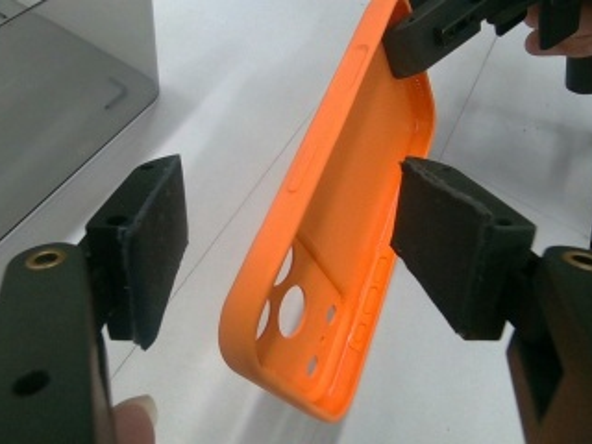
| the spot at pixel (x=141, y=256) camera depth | 7.9 cm |
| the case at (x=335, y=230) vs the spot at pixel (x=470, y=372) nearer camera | the case at (x=335, y=230) |
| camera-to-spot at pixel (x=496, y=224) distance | 7.7 cm |
